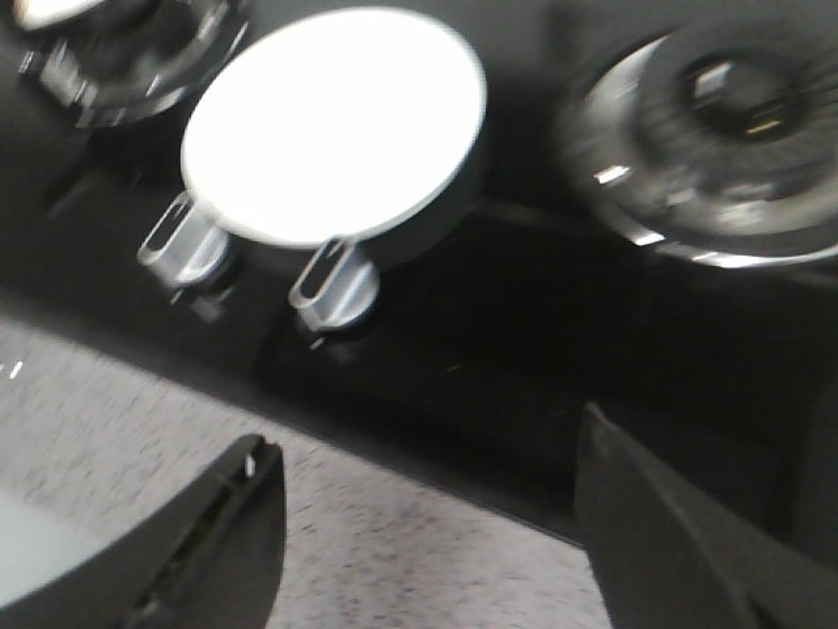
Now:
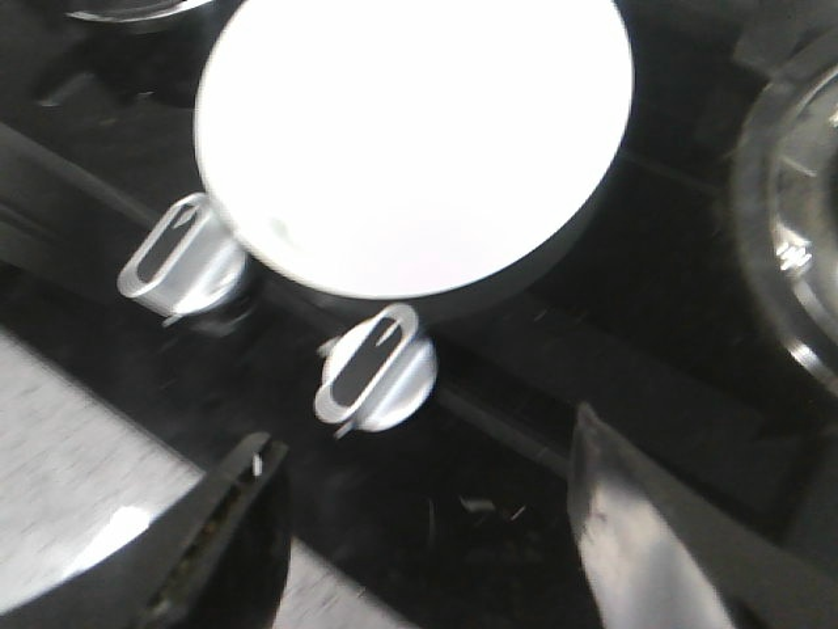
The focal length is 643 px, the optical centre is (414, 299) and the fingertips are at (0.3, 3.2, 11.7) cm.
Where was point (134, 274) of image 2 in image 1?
[146, 247]
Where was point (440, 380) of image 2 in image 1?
[383, 295]
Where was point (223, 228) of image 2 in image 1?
[207, 221]
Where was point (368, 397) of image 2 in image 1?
[327, 293]
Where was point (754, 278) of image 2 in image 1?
[581, 190]
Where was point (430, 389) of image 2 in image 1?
[375, 296]
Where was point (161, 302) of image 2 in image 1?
[168, 270]
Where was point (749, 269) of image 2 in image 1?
[577, 186]
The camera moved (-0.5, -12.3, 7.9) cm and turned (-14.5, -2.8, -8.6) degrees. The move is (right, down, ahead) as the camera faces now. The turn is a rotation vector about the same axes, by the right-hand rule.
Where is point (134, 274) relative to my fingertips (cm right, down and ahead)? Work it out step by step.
Same point in image 1: (146, 247)
Lens distortion: small
With the camera's turn undone = (146, 247) rotated by (14.5, 2.8, 8.6) degrees = (191, 39)
Parallax in y = 39 - 274 = -235 px
Pixels from centre = 39 - 299 = -260 px
Depth = (focal length * move down - pixels from centre * move ahead) / parallax = (643 * (-12.3) - (-260) * 7.9) / (-235) = (-7908.9 - (-2054)) / (-235) = -5854.9 / (-235) = 24.9 cm
Right of the camera = (x - centre x) * depth / focal length = (134 - 414) * 24.9 / 643 = -10.8 cm
Down from the camera = (y - centre y) * depth / focal length = (274 - 299) * 24.9 / 643 = -1.0 cm
Offset = (right, down, depth) - fingertips = (-10.8, -1.0, 24.9) - (0.3, 3.2, 11.7) = (-11.1, -4.2, 13.2) cm
Between the fingers? no
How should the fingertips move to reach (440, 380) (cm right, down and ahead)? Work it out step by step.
Same point in image 1: (383, 295)
Lens distortion: small
With the camera's turn undone = (383, 295) rotated by (14.5, 2.8, 8.6) degrees = (427, 127)
Parallax in y = 127 - 380 = -253 px
Pixels from centre = 127 - 299 = -172 px
Depth = (focal length * move down - pixels from centre * move ahead) / parallax = (643 * (-12.3) - (-172) * 7.9) / (-253) = (-7908.9 - (-1358.8)) / (-253) = -6550.1 / (-253) = 25.9 cm
Right of the camera = (x - centre x) * depth / focal length = (440 - 414) * 25.9 / 643 = 1.0 cm
Down from the camera = (y - centre y) * depth / focal length = (380 - 299) * 25.9 / 643 = 3.3 cm
Offset = (right, down, depth) - fingertips = (1.0, 3.3, 25.9) - (0.3, 3.2, 11.7) = (0.7, 0.1, 14.2) cm
Between the fingers? no
